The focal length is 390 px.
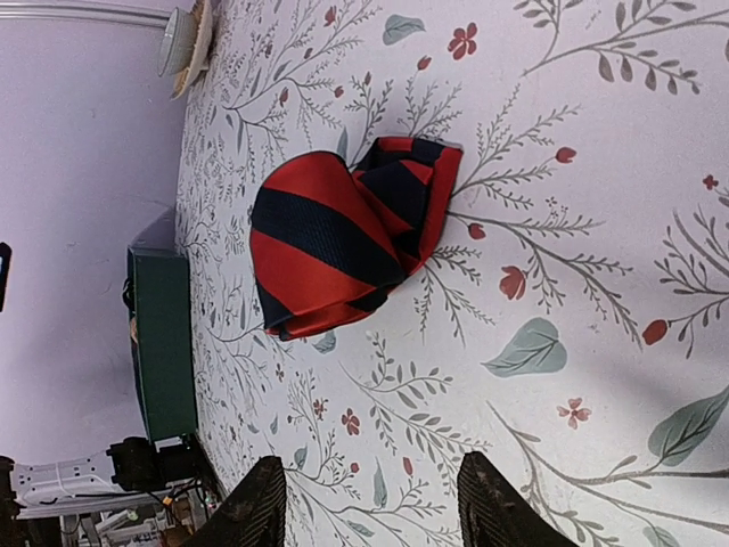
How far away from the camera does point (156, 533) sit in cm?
78.4

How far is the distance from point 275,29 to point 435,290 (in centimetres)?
28.0

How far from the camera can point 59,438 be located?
59.0 cm

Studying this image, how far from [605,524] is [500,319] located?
0.277ft

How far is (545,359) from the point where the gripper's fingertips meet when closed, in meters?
0.07

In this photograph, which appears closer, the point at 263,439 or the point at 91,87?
the point at 263,439

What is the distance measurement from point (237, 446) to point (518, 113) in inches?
16.50

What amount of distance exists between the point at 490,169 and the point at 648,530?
0.453 feet

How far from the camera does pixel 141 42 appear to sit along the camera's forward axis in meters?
0.56

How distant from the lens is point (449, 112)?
14.9 cm

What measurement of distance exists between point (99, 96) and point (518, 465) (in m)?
0.79

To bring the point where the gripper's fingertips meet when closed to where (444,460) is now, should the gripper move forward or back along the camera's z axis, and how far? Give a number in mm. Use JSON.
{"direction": "forward", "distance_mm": 60}

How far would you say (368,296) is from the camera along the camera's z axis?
0.14m

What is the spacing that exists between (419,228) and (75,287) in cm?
71.7

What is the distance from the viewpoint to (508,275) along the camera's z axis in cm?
13.0

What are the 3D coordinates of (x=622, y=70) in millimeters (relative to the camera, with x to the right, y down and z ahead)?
(79, -61, 90)

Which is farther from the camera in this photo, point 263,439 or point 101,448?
point 101,448

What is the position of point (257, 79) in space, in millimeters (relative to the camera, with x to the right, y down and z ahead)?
(-99, -175, 318)

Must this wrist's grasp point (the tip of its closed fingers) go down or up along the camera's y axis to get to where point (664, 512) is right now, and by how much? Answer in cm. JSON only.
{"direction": "down", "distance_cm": 2.2}

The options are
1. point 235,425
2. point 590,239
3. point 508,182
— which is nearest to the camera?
point 590,239

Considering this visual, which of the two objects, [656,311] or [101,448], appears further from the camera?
[101,448]

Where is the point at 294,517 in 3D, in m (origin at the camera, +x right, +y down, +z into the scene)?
(-0.061, 0.211, 0.283)

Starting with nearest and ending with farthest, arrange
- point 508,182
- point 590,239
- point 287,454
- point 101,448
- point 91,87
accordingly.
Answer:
point 590,239 < point 508,182 < point 287,454 < point 91,87 < point 101,448

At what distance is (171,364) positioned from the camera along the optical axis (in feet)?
1.70

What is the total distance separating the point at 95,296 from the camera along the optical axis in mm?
618

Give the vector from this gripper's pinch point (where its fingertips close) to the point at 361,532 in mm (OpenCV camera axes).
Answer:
(-4, 111, 111)

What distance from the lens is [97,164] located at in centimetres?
57.4
